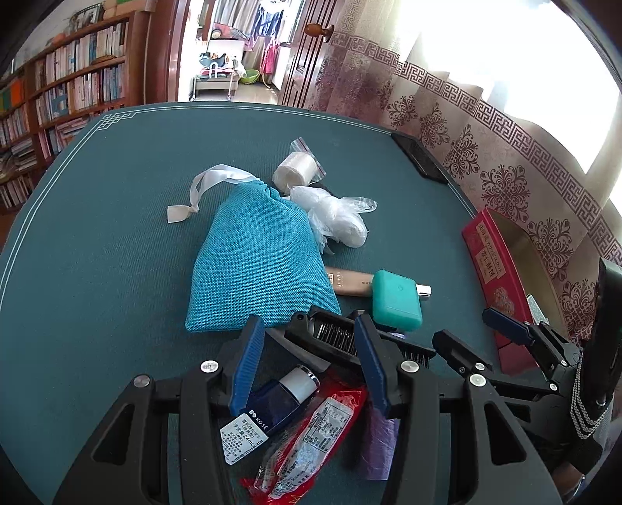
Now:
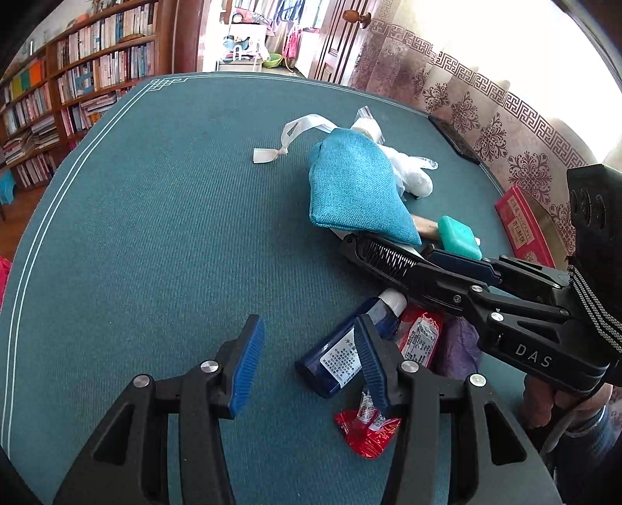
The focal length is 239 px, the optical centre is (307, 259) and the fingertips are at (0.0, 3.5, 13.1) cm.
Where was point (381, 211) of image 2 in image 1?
[272, 298]
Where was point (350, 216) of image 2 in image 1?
[227, 317]
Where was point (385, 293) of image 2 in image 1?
[290, 374]
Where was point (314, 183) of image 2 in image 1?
[193, 278]
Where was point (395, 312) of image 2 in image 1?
[299, 395]
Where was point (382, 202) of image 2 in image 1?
[273, 288]
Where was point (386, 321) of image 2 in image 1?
[286, 405]
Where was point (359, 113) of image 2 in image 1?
[292, 146]
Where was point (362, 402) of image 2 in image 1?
[259, 474]
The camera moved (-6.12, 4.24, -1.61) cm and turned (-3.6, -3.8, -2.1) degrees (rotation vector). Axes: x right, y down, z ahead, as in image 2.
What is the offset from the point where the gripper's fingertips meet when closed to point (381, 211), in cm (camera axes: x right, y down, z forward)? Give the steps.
In image 1: (272, 298)
Lens distortion: small
With the camera's turn undone = (272, 298) rotated by (3.6, 3.8, 2.1) degrees = (287, 281)
Parallax in x = 287 - 381 = -94 px
Pixels from centre = 287 - 307 = -20 px
Depth = (focal length · move right - pixels from centre · move ahead) / parallax = (239 · (-6.12) - (-20) · (-1.61)) / (-94) = (-1462.68 - 32.2) / (-94) = -1494.88 / (-94) = 15.9 cm
Right of the camera ≈ 5.2 cm
Down from the camera ≈ -3.4 cm
Offset = (right, down, depth) - fingertips = (5.2, -3.4, 15.9) - (0.0, 3.5, 13.1) = (5.2, -6.9, 2.8) cm
Between the fingers? no
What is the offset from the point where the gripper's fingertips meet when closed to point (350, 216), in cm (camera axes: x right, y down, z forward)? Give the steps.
In image 1: (227, 317)
Lens distortion: small
With the camera's turn undone = (227, 317) rotated by (3.6, 3.8, 2.1) degrees = (243, 298)
Parallax in x = 243 - 350 = -107 px
Pixels from centre = 243 - 307 = -64 px
Depth = (focal length · move right - pixels from centre · move ahead) / parallax = (239 · (-6.12) - (-64) · (-1.61)) / (-107) = (-1462.68 - 103.04) / (-107) = -1565.72 / (-107) = 14.6 cm
Right of the camera = (x - centre x) · depth / focal length = (350 - 307) · 14.6 / 239 = 2.6 cm
Down from the camera = (y - centre y) · depth / focal length = (216 - 259) · 14.6 / 239 = -2.6 cm
Offset = (right, down, depth) - fingertips = (2.6, -2.6, 14.6) - (0.0, 3.5, 13.1) = (2.6, -6.1, 1.5) cm
Between the fingers? no
